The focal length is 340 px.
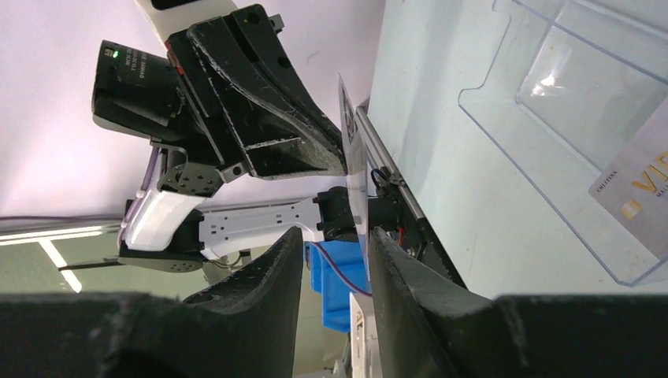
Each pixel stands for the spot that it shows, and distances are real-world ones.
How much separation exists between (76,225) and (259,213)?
57.5 centimetres

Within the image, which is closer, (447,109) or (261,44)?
(261,44)

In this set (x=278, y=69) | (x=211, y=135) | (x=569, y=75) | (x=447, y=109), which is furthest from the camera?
(x=447, y=109)

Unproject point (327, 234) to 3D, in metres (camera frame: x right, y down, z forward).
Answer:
(-0.015, 0.070, 0.544)

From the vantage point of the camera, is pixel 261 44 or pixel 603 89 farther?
pixel 603 89

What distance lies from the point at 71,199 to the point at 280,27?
0.819 m

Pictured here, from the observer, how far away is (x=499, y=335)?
35 millimetres

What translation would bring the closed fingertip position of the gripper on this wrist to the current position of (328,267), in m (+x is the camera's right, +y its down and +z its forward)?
(-0.020, 0.164, 0.652)

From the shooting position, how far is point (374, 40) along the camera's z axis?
69.9 centimetres

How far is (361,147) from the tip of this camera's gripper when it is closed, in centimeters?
4.3

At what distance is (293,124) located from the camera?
18.5 cm

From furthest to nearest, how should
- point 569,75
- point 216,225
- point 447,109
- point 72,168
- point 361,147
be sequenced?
point 72,168
point 216,225
point 447,109
point 569,75
point 361,147

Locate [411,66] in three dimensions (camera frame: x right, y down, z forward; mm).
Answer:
(117, -195, 530)

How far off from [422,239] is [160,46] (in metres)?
0.572

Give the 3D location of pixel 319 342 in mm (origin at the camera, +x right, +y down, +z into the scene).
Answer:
(-105, 922, 2043)

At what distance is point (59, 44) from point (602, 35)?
0.754 meters

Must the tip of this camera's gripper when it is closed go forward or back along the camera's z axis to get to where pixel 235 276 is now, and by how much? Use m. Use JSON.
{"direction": "back", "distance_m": 0.061}

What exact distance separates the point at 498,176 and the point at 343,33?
0.464 meters

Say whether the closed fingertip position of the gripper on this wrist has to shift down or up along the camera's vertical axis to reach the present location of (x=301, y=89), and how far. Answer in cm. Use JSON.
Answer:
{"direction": "up", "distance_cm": 7.6}

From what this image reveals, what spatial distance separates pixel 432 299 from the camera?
0.069 meters

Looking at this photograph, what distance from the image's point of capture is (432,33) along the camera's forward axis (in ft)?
1.511

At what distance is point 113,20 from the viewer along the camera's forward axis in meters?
0.567

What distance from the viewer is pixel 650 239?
7.71 inches

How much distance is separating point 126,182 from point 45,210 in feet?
0.664

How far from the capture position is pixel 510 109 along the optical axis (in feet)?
1.094

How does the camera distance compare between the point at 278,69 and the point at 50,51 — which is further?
the point at 50,51

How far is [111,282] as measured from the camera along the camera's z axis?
0.861 meters
